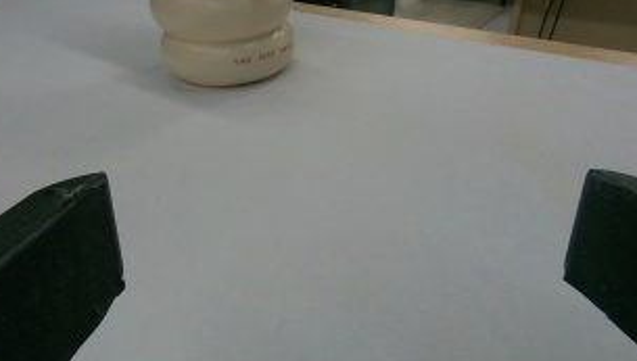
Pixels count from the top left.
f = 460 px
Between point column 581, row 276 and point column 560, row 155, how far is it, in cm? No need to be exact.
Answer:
approximately 19 cm
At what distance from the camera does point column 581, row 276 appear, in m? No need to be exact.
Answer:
approximately 0.09 m
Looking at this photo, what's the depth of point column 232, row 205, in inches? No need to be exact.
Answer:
approximately 9 in
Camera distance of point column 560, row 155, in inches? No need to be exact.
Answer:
approximately 10 in
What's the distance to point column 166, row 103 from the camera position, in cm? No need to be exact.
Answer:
approximately 32 cm
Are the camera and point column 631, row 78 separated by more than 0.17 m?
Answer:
yes
